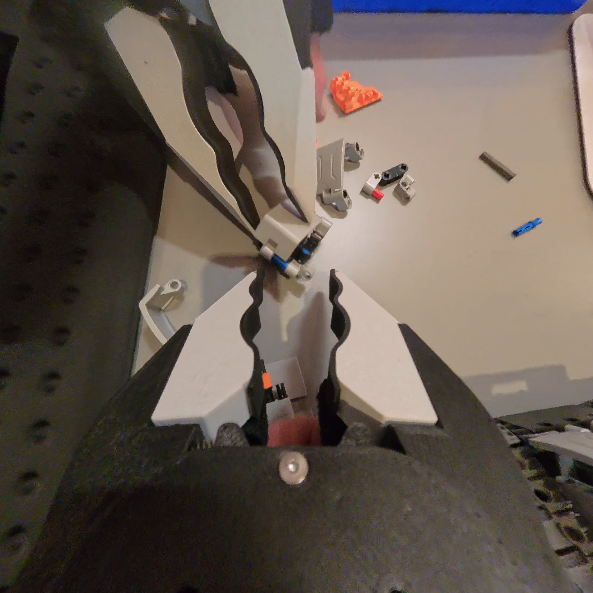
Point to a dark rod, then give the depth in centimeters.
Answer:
(496, 166), 20.0 centimeters

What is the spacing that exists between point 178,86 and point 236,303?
9.5 cm

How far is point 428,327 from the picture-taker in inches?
6.70

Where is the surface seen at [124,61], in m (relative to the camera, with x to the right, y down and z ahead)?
(-0.071, -0.098, 0.104)

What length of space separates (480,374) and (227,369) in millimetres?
174

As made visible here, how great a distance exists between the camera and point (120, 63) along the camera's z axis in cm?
10.4

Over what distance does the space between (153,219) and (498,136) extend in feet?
0.928

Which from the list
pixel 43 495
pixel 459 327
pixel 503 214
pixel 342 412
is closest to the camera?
pixel 342 412

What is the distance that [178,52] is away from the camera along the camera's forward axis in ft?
0.323

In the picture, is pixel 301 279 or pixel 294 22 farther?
pixel 301 279

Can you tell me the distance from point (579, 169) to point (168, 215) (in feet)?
1.103

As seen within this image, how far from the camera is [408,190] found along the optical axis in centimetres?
18.3

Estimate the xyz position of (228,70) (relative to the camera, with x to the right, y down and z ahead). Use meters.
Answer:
(-0.039, -0.129, 0.142)

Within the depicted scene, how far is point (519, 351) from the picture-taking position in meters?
0.173

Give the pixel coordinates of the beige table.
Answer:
(449, 288)

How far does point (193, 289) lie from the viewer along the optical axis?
16.0 centimetres

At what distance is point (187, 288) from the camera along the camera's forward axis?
160 mm

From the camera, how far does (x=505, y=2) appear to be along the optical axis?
234 mm

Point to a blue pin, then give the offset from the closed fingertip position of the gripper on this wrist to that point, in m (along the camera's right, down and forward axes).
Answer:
(526, 227), offset (0.175, -0.038, 0.038)

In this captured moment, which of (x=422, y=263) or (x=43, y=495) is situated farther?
(x=422, y=263)
